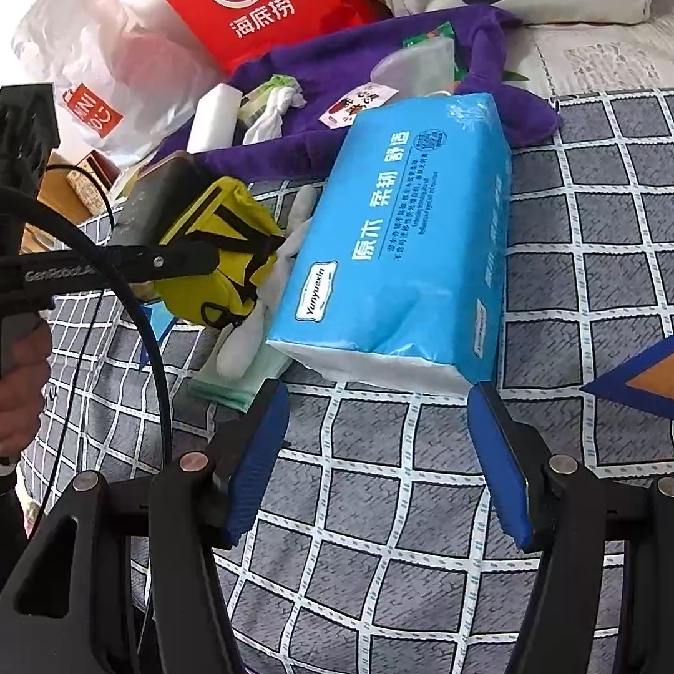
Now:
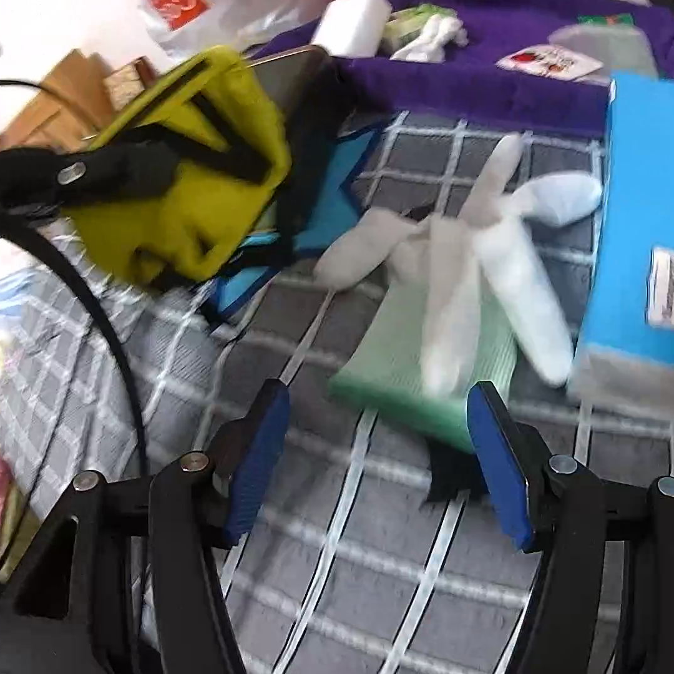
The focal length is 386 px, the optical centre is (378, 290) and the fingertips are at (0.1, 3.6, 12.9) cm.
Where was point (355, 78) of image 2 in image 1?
[210, 169]
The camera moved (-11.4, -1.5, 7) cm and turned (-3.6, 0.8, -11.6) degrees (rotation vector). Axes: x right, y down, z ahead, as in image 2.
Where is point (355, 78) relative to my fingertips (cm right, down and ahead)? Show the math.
Same point in image 1: (210, 169)
Lens distortion: too large to triangulate
Estimated depth ≈ 23.8 cm
Right of the camera ≈ -1.6 cm
Down from the camera ≈ -14.7 cm
Offset = (right, down, depth) − fingertips = (-1.6, -14.7, 23.8) − (0.1, 3.6, 12.9) = (-1.7, -18.3, 10.9) cm
Between the fingers? no
